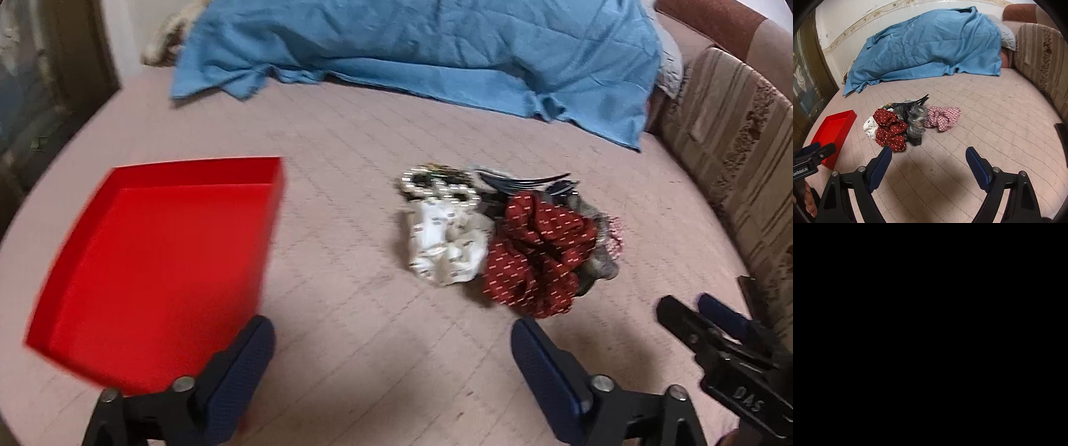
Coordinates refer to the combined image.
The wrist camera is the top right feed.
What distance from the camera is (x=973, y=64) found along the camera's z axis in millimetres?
429

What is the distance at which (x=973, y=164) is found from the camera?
84 mm

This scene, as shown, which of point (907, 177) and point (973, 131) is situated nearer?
point (907, 177)

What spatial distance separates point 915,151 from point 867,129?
0.451 feet

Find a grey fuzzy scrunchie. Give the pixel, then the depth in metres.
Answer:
(916, 123), 0.195 metres

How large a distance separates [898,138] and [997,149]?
0.200 m

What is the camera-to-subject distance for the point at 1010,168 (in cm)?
13.7

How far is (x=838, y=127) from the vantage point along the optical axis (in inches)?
12.29

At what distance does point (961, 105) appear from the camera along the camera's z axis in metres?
0.286

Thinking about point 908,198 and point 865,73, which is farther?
point 865,73

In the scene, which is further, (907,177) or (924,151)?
(924,151)

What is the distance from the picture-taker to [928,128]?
0.251 meters

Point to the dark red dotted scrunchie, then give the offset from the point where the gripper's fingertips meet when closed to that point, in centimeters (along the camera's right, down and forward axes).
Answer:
[890,129], offset (-7.4, -1.7, 6.1)

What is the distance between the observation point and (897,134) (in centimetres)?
19.5

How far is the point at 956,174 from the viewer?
0.163m

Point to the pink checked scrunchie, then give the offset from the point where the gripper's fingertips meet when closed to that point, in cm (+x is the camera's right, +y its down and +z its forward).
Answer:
(942, 117), offset (2.9, -3.8, 9.6)

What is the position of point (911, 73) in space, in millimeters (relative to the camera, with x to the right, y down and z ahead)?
(-87, -220, 481)

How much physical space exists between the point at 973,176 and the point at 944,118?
13.1cm

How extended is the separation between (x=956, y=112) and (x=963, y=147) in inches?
3.12

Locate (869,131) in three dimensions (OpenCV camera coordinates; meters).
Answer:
(-0.158, 0.036, 0.247)
